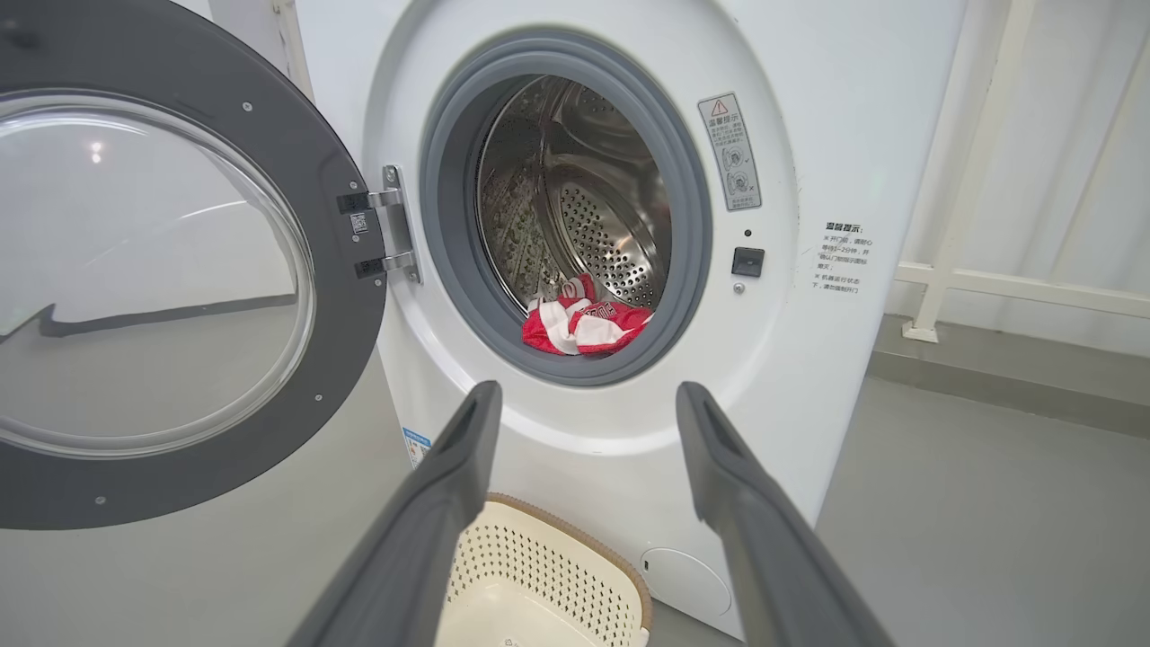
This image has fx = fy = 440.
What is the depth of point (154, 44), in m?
0.320
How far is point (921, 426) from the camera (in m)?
0.869
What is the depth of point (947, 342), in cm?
102.4
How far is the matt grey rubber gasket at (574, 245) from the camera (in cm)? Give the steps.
Real span ≈ 31.8 cm
Edges: (521, 32), (609, 382)
Apparent span = √((609 − 521)² + (382 − 32)²) = 361 px
Distance = focal length × real span ÷ apparent span = 440 × 31.8 ÷ 361 = 38.8 cm
